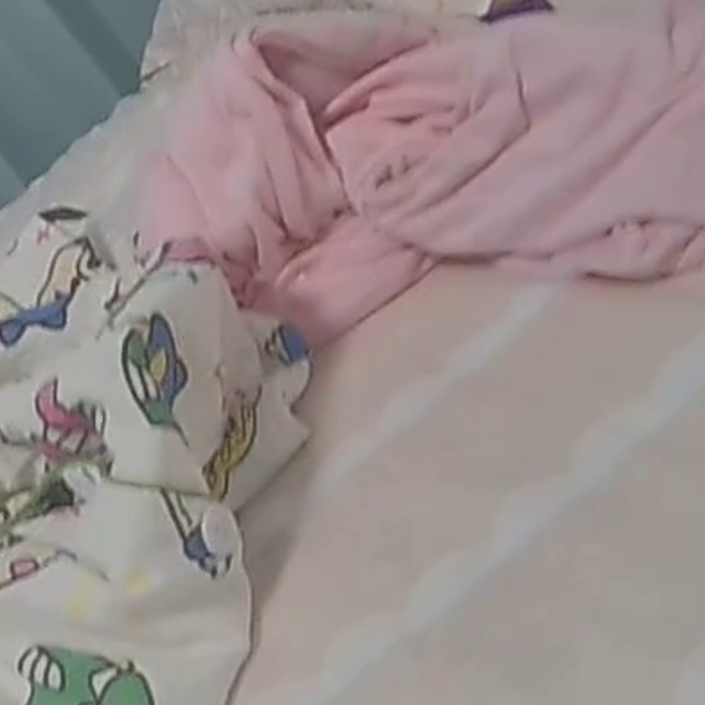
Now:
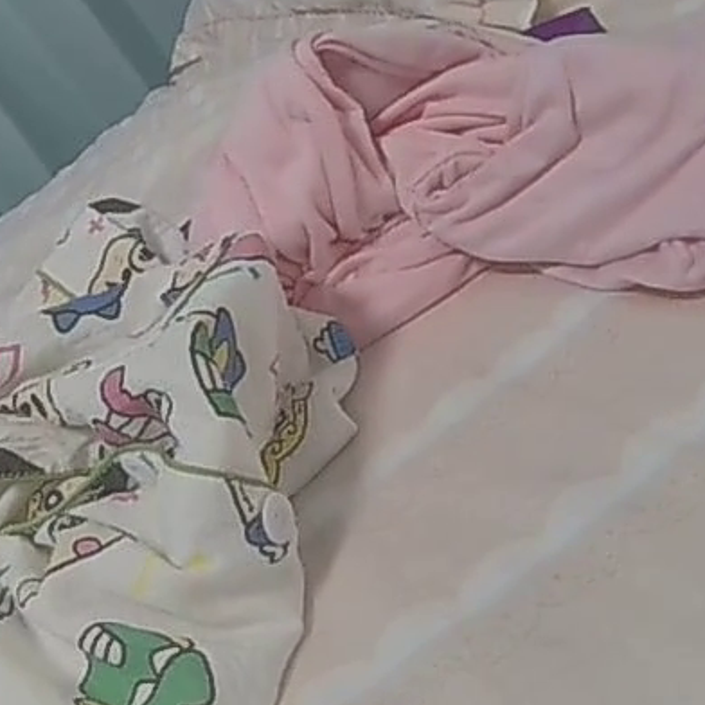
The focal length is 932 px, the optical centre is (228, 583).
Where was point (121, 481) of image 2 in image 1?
[65, 497]
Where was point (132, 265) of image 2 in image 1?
[79, 273]
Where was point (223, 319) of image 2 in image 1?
[159, 325]
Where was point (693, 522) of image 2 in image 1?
[650, 519]
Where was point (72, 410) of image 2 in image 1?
[11, 426]
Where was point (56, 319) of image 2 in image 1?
[2, 332]
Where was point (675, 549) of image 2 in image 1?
[631, 548]
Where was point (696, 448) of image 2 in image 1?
[654, 440]
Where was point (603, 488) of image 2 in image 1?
[557, 486]
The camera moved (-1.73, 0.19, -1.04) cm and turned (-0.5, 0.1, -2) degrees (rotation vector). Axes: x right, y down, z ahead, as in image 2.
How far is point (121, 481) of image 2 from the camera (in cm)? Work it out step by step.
Same point in image 1: (65, 497)
Lens distortion: small
Corrected for the turn = (65, 497) rotated by (0.5, -0.1, 2) degrees = (66, 483)
Disparity in x = 66 - 121 = -55 px
Pixels from centre = 66 - 228 = -162 px
Depth = (focal length * move right - pixels from centre * move ahead) / disparity = (932 * (-1.73) - (-162) * (-1.04)) / (-55) = (-1612.36 - 168.48) / (-55) = -1780.84 / (-55) = 32.4 cm
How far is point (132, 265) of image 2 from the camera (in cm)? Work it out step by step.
Same point in image 1: (79, 273)
Lens distortion: too large to triangulate
Estimated depth ≈ 39.9 cm
